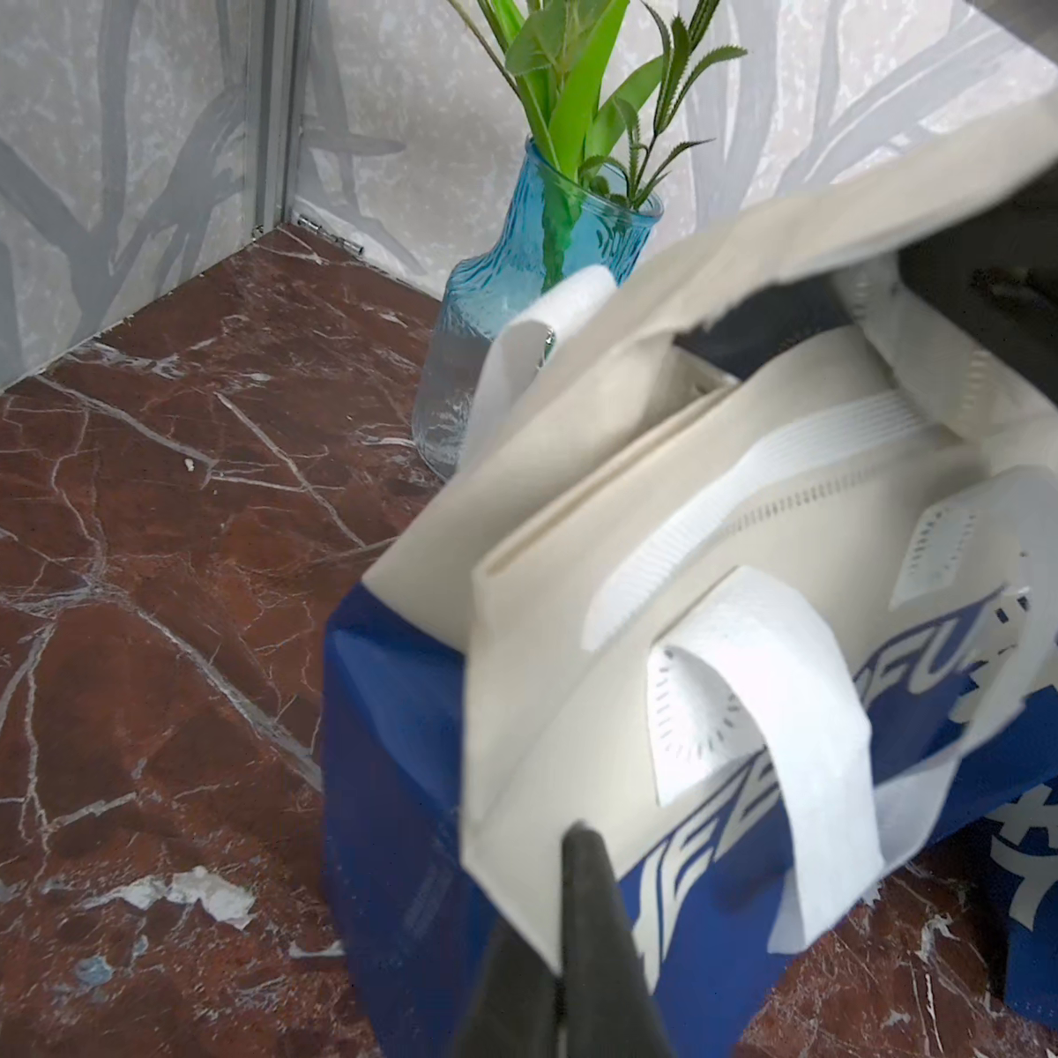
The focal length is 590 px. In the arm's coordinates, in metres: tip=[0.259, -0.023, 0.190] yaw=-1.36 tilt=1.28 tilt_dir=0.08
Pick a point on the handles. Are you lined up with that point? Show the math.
Handles: at (763, 698)
Going straight down, the gripper lands at: (378, 1017)
Offset right in the image ≈ 0.022 m
Offset up in the image ≈ 0.017 m
Image right, in the arm's axes = (cos(yaw), sin(yaw)) = (cos(-1.36), sin(-1.36)) = (0.209, -0.978)
Image up, in the arm's axes = (-sin(yaw), cos(yaw)) = (0.978, 0.209)
Move = offset right * image right + offset up * image up = 0.022 * (0.209, -0.978) + 0.017 * (0.978, 0.209) = (0.021, -0.018) m
Goal = tip + move = (0.259, -0.023) + (0.021, -0.018) = (0.280, -0.041) m
Distance to move = sqrt(0.021^2 + (-0.018)^2) = 0.028 m
Lined up (within 0.02 m)? 0.028 >= 0.02, so no
